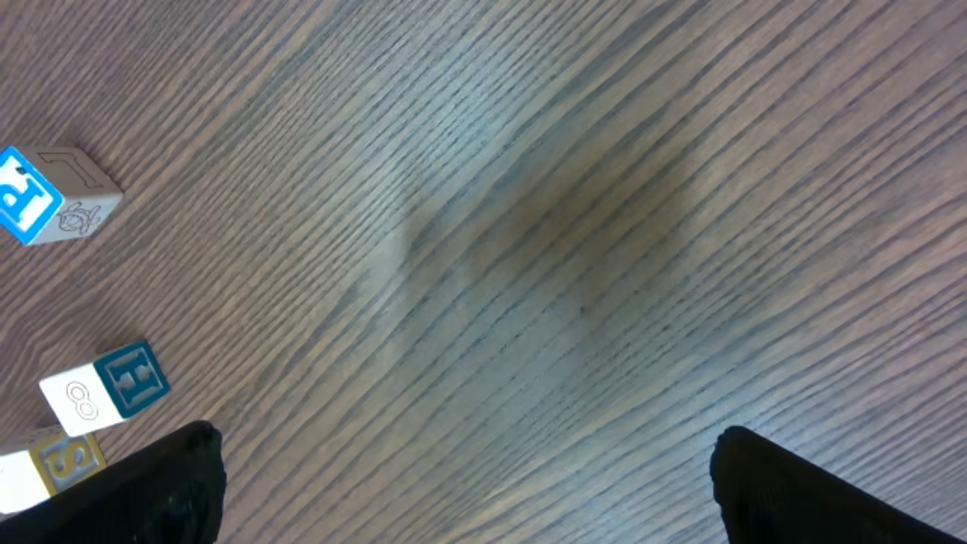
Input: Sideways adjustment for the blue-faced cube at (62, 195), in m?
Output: Approximately 0.176m to the left.
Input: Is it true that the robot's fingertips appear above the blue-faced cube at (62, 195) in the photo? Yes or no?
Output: No.
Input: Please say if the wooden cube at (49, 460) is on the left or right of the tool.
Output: From what I can see, left.
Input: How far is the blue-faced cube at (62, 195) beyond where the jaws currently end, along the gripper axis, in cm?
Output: Around 12.5cm forward.
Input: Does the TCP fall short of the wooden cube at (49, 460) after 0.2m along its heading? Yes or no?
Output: no
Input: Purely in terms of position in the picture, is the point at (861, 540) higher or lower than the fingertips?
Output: In the picture, the point at (861, 540) appears lower than the fingertips.
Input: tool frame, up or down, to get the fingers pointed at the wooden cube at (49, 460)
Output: Shift down.
